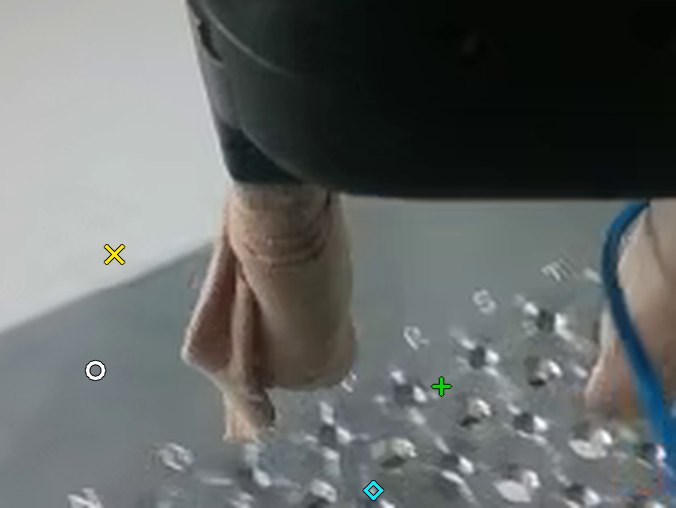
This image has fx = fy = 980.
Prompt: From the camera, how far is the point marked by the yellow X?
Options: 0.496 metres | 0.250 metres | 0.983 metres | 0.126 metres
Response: 0.250 metres

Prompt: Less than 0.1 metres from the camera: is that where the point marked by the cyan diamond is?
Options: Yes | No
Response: No

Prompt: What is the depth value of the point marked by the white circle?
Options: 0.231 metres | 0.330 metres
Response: 0.231 metres

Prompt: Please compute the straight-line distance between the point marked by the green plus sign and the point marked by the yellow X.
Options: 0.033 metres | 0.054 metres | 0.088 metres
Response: 0.088 metres

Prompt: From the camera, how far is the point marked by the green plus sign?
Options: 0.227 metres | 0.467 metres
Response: 0.227 metres

